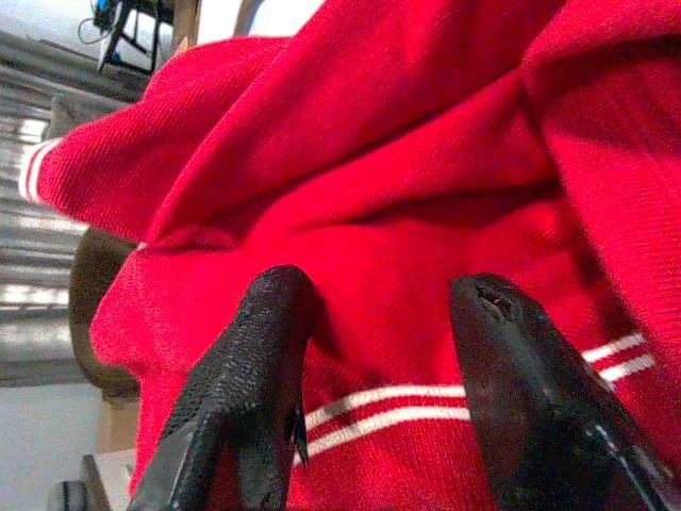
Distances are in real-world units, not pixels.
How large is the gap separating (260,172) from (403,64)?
45mm

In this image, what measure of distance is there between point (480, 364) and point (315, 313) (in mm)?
39

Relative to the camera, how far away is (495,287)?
0.272 feet

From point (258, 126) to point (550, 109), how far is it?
0.066m

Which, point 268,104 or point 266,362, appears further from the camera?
point 268,104

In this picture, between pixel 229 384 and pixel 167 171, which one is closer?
pixel 229 384

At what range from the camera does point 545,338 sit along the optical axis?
6.9 cm

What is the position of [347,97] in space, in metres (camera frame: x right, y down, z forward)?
(0.001, -0.038, 0.101)

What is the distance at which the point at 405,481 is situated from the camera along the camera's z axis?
0.089m

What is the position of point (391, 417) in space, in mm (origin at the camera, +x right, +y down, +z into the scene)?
(11, 35, 96)

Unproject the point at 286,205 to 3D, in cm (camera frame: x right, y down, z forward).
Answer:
(-1.5, -1.5, 12.0)

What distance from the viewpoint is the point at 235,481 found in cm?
6.0

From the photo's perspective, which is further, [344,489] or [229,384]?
[344,489]

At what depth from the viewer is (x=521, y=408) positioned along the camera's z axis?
0.065m

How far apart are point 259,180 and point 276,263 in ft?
0.075

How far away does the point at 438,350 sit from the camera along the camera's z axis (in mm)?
105

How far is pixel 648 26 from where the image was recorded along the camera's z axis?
0.223ft

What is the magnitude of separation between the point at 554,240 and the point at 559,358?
56 mm

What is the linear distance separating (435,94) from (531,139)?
26mm

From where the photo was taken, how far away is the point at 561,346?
0.222ft

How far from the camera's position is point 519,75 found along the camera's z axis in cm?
9.7
